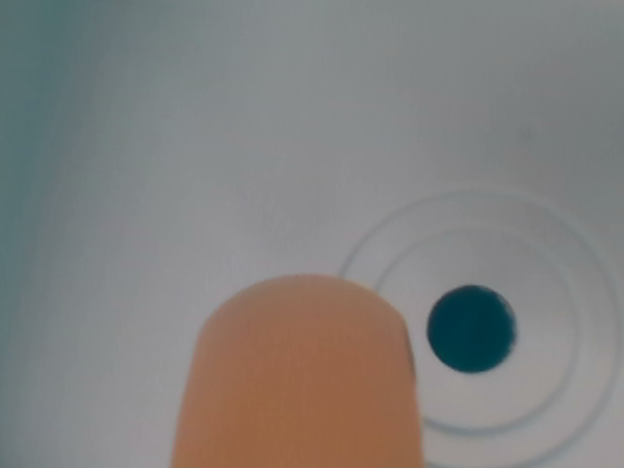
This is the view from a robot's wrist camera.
Give me the depth of the sink at 43,3. Report lengths in cm.
=> 23.0
What does the drain at 471,328 measure across in cm?
=> 1.8
What distance is the drain at 471,328 from the camera at in cm?
=> 25.9
